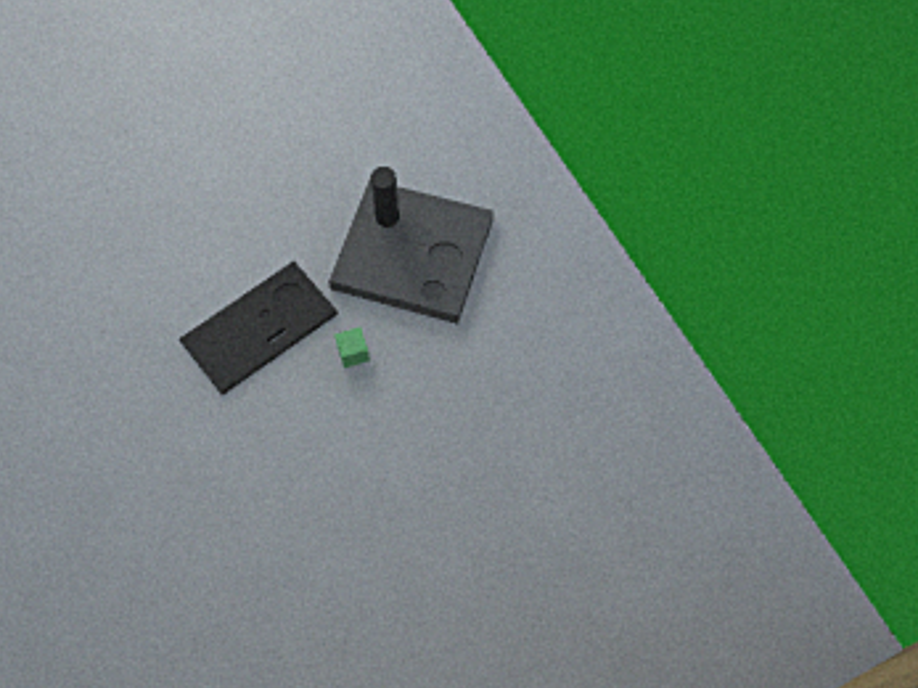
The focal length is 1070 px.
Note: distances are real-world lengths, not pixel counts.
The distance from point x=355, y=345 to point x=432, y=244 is 13.4 cm.
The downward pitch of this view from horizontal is 64°.
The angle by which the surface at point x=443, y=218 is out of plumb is 90°.
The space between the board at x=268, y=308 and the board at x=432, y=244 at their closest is 1.0 cm.
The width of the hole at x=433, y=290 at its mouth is 2.4 cm.
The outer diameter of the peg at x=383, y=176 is 2.4 cm.
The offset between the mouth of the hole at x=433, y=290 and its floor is 0.5 cm.
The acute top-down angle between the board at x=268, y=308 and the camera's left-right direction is 39°.
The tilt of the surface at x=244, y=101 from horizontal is 0°.
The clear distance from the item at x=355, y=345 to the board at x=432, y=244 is 4.1 cm.
